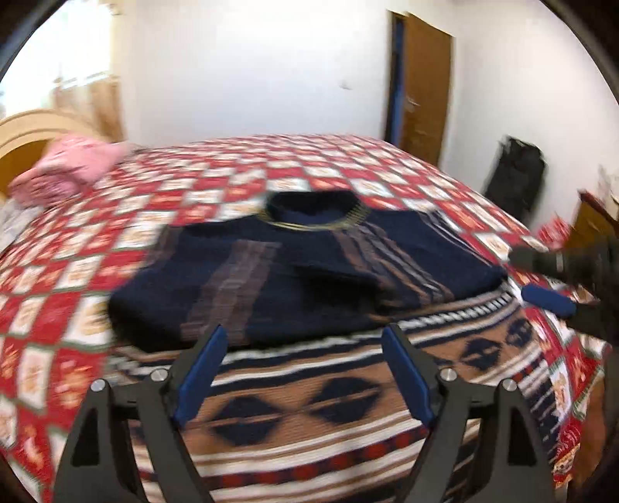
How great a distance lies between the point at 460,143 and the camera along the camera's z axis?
1.984m

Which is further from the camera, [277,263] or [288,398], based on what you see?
[277,263]

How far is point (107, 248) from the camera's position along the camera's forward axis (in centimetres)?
31.8

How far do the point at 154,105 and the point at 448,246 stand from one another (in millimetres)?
2319

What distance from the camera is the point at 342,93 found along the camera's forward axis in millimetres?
1802

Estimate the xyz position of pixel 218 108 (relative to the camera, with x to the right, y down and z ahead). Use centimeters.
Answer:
(-73.3, -135.9, 165.2)

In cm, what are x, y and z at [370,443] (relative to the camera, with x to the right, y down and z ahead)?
(5.0, 13.2, 13.3)

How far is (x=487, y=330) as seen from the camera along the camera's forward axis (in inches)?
8.00

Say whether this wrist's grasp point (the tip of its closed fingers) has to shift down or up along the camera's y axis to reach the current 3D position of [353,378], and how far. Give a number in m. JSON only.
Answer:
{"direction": "down", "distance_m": 0.059}

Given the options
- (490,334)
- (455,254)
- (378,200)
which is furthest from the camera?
(378,200)

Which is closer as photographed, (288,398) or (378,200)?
(288,398)

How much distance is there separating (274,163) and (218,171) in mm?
173

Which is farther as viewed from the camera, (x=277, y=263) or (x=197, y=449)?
(x=277, y=263)

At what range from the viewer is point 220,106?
1.646 metres

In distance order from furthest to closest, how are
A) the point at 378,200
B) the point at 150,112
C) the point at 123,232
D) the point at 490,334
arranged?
the point at 150,112 → the point at 378,200 → the point at 123,232 → the point at 490,334

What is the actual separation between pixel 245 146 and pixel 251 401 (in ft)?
3.355

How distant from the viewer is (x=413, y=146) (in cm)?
197.2

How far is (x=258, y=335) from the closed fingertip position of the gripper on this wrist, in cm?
7.8

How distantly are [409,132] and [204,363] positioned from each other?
2505 mm

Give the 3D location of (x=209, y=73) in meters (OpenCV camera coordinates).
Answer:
(-0.802, -1.642, 1.426)

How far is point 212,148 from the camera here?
94.5 centimetres

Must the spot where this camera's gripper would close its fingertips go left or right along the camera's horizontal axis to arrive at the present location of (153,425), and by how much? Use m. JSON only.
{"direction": "left", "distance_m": 0.042}

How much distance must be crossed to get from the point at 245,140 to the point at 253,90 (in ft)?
3.447

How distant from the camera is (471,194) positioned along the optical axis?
600 millimetres

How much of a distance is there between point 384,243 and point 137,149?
155.2 cm

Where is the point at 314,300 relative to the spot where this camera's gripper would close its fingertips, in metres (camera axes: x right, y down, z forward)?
(0.012, 0.000, 0.093)

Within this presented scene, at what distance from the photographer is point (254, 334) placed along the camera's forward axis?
7.65 inches
